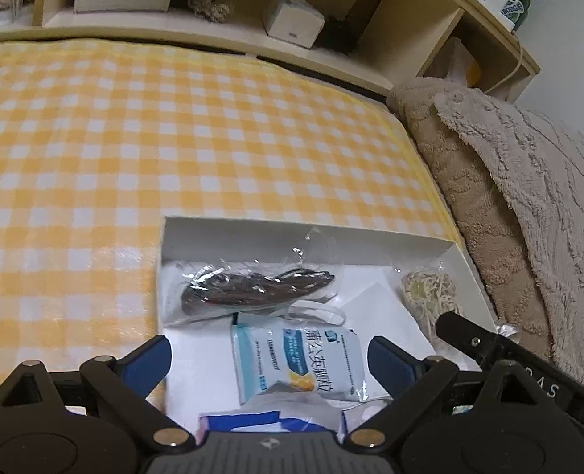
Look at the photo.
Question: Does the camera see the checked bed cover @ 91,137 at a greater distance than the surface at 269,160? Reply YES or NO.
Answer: NO

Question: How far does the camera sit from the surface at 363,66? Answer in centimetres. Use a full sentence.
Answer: The camera sees the surface at 363,66 at a depth of 66.9 cm.

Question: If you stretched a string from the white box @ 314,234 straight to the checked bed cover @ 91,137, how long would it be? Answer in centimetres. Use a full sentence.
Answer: The estimated distance from the checked bed cover @ 91,137 to the white box @ 314,234 is 23.9 cm.

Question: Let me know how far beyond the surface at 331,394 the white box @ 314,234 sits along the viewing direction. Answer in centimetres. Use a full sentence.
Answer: The difference in camera distance, the white box @ 314,234 minus the surface at 331,394, is 6.5 cm.

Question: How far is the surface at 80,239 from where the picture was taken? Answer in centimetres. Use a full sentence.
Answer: The z-distance from the camera to the surface at 80,239 is 22.5 cm.

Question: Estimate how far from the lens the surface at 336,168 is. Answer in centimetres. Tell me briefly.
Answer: The depth of the surface at 336,168 is 41.1 cm.

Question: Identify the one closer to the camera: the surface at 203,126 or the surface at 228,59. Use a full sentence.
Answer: In the comparison between the surface at 203,126 and the surface at 228,59, the closer to the camera is the surface at 203,126.

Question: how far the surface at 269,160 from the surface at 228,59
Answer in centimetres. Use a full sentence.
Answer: distance from the surface at 269,160 to the surface at 228,59 is roughly 22.6 cm

